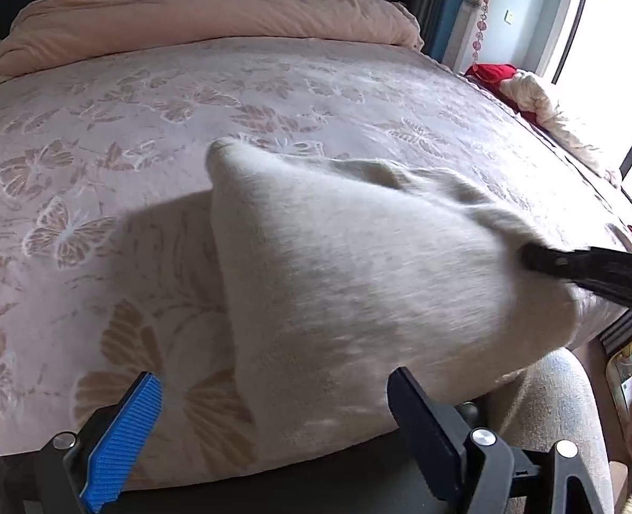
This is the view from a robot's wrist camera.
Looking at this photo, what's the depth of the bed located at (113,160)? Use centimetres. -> Maybe 33 cm.
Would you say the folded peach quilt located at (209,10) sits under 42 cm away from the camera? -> No.
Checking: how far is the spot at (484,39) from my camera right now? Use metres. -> Looks like 1.57 m.
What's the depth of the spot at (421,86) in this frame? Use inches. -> I'd say 33 in.
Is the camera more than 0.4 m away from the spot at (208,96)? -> Yes.
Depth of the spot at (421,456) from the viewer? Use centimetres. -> Its depth is about 8 cm.
